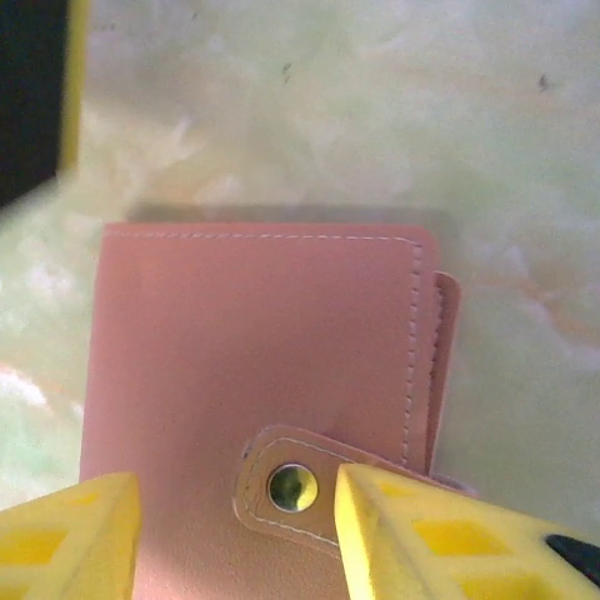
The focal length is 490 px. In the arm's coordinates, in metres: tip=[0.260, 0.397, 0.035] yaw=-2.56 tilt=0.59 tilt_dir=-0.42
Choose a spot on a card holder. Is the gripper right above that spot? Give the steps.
Card holder: pixel (256, 358)
Where the gripper would land: (249, 479)
Offset right in the image ≈ 0.001 m
Offset up in the image ≈ 0.026 m
Image right, in the arm's axes = (cos(yaw), sin(yaw)) = (cos(-2.56), sin(-2.56)) = (-0.836, -0.549)
Image up, in the arm's axes = (-sin(yaw), cos(yaw)) = (0.549, -0.836)
Move = offset right × image right + offset up × image up = 0.001 × (-0.836, -0.549) + 0.026 × (0.549, -0.836) = (0.013, -0.022) m
Target = tip + move = (0.260, 0.397) + (0.013, -0.022) = (0.273, 0.375) m
Distance to move = √(0.013² + (-0.022)²) = 0.026 m
Lined up (within 0.02 m)? 0.026 ≥ 0.02, so no
